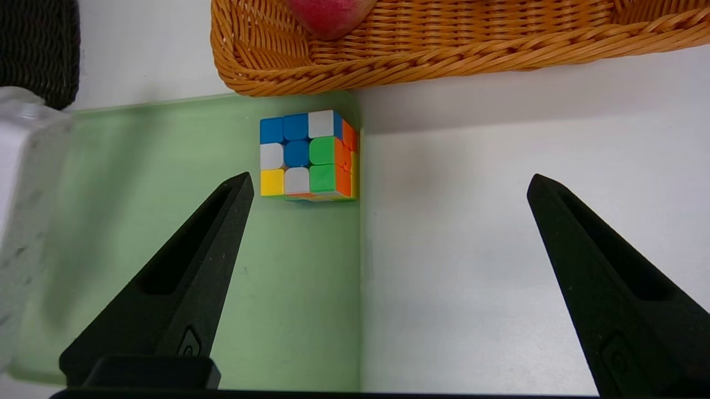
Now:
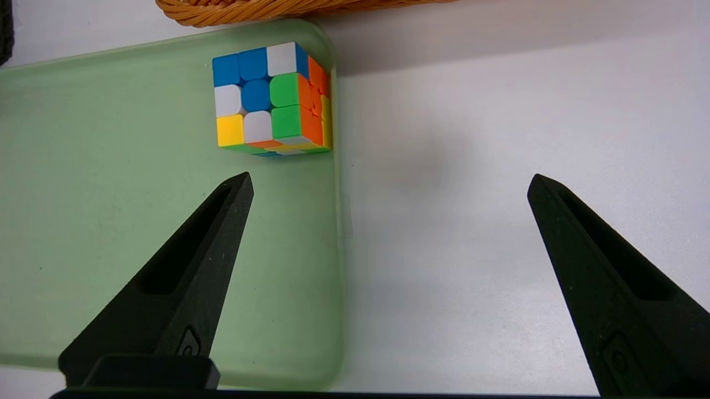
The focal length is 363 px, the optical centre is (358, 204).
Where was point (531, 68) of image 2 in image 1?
[538, 136]
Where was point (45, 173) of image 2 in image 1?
[100, 204]
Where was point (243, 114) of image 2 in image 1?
[284, 169]
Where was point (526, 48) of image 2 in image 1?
[534, 118]
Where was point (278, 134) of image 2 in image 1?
[314, 188]
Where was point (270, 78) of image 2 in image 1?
[310, 140]
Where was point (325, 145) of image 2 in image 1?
[352, 195]
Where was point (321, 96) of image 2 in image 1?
[351, 153]
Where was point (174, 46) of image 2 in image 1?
[223, 100]
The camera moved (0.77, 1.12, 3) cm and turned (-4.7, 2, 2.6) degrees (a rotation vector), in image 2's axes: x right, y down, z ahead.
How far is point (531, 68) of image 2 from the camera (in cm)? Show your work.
Match in image 1: (538, 136)
Lens distortion: small
With the camera's turn undone = (538, 136) rotated by (4.7, -2, -2.6) degrees = (522, 98)
Shift in y = 98 - 68 = 30 px
Pixels from centre = 98 - 204 = -106 px
Depth = (focal length * move down - pixels from centre * move ahead) / shift = (363 * 1.12 - (-106) * 3) / 30 = (406.56 - (-318)) / 30 = 724.56 / 30 = 24.2 cm
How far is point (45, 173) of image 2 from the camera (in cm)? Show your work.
Match in image 1: (100, 204)
Lens distortion: small
With the camera's turn undone = (100, 204) rotated by (4.7, -2, -2.6) degrees = (79, 186)
Shift in x = 79 - 45 = 34 px
Pixels from centre = 79 - 358 = -279 px
Depth = (focal length * move right - pixels from centre * move ahead) / shift = (363 * 0.77 - (-279) * 3) / 34 = (279.51 - (-837)) / 34 = 1116.51 / 34 = 32.8 cm
